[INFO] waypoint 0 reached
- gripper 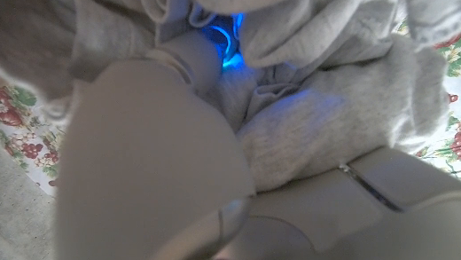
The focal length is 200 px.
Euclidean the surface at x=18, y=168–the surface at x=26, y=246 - 12.0 in
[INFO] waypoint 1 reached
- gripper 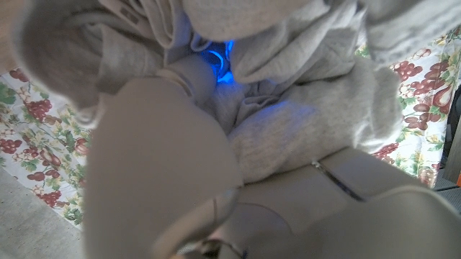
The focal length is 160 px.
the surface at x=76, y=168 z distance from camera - 26.9 in
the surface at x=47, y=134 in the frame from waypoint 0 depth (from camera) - 32.4 in
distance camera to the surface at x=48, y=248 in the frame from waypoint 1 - 29.1 in
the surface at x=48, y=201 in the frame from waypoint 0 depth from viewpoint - 36.6 in
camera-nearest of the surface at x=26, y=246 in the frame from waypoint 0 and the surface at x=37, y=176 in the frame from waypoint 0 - the surface at x=26, y=246 in the frame from waypoint 0
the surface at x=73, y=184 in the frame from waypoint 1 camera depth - 28.5 in
